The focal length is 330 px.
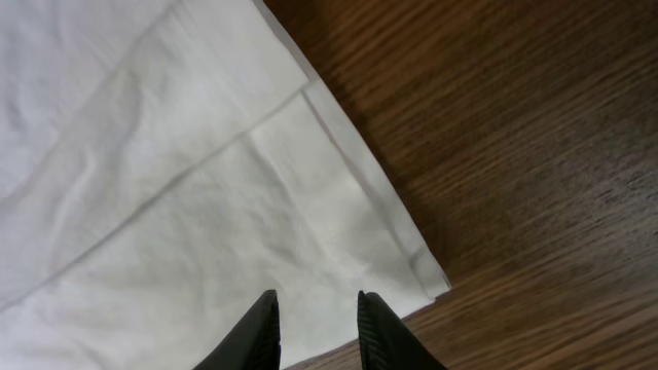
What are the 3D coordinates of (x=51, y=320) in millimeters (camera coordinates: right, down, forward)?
(-136, 68, 164)

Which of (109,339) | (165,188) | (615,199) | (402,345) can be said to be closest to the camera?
(402,345)

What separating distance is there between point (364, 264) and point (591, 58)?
0.10 metres

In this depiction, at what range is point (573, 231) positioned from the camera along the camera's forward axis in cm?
11.9

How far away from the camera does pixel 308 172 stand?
5.06 inches

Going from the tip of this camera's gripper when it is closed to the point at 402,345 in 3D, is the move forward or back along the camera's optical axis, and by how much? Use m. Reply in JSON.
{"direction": "back", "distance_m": 0.032}

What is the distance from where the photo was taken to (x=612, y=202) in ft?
0.38

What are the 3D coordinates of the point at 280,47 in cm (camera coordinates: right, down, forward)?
(-1.7, -4.9, 12.1)

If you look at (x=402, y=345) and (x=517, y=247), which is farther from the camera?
(x=517, y=247)

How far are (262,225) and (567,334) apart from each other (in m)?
0.13

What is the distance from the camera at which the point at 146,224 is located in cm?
14.5

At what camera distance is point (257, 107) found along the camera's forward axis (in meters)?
0.13

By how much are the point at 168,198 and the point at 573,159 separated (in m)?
0.15

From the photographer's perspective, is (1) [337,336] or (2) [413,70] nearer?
(2) [413,70]

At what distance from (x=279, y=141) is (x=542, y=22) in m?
0.10

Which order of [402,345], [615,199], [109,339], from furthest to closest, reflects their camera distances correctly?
1. [109,339]
2. [615,199]
3. [402,345]

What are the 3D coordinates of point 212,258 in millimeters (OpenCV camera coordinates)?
(-49, 32, 143)

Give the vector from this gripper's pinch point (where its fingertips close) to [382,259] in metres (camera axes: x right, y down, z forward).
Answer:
(0.023, -0.005, 0.037)

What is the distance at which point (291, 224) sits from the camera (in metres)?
0.14

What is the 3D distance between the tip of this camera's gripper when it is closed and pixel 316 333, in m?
0.06

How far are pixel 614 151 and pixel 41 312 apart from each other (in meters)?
0.26

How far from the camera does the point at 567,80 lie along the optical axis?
11.0 cm

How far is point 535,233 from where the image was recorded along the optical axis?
0.399ft

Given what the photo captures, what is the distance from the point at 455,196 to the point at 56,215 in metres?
0.17

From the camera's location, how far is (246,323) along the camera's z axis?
71 millimetres

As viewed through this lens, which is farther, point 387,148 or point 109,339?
point 109,339

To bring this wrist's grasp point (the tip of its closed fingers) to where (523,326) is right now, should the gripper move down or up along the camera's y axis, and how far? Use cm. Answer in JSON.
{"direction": "down", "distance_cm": 2.1}
